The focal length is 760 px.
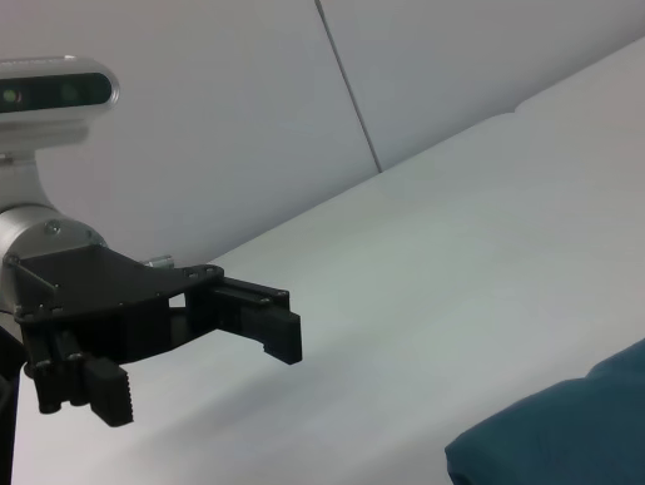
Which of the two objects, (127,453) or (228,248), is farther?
(228,248)

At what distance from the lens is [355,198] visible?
0.814 metres

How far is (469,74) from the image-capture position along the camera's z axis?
34.51 inches

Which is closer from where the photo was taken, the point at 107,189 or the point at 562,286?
the point at 562,286

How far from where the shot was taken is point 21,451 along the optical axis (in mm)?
605

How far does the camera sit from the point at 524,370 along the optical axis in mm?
435

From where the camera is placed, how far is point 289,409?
49.8 centimetres

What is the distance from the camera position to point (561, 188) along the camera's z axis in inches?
24.84

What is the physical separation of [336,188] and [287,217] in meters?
0.065

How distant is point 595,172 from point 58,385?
0.480 metres

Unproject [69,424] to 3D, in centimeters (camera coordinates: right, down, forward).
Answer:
(-20.3, 14.6, 60.9)

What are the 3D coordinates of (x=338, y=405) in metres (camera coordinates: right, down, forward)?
(0.010, 0.103, 0.478)

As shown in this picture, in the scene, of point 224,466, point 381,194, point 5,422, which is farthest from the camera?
point 381,194

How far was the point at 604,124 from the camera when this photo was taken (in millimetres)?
717

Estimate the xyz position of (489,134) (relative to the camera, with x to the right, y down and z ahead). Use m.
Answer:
(0.179, -0.116, 0.824)

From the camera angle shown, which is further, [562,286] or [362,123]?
[362,123]

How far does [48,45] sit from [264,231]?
287 millimetres

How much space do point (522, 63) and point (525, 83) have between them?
0.023 metres

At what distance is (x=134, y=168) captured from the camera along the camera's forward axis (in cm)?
79.8

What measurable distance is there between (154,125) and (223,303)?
465 millimetres

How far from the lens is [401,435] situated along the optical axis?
42.7cm

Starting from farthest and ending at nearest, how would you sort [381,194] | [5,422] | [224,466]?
[381,194] > [5,422] > [224,466]

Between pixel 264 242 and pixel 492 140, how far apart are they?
0.858ft
